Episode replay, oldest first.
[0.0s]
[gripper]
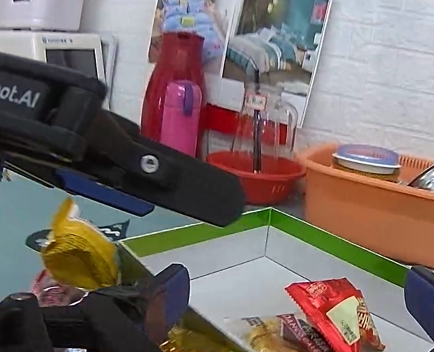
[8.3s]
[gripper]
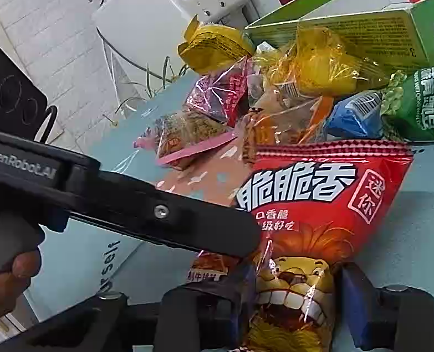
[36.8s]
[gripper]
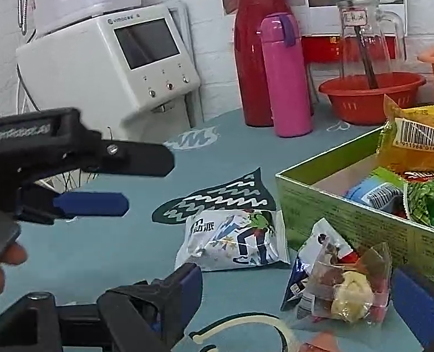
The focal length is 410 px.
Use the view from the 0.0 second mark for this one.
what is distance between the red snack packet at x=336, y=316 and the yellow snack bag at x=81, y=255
8.2 inches
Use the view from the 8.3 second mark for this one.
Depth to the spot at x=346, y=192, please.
5.4 inches
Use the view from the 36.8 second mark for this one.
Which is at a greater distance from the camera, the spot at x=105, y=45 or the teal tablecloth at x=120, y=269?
the spot at x=105, y=45
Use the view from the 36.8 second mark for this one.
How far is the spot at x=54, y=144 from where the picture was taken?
7.4 inches
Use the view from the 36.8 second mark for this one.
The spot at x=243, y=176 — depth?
20.7 inches
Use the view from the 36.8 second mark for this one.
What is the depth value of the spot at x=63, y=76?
34.7 inches
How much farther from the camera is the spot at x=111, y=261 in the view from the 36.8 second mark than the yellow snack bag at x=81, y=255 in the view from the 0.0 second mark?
2.7 inches
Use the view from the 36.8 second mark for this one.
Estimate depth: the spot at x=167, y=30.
35.3 inches
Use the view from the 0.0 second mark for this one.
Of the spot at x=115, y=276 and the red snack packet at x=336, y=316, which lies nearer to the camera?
the red snack packet at x=336, y=316
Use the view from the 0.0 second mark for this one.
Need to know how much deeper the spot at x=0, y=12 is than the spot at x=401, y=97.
6.4 inches
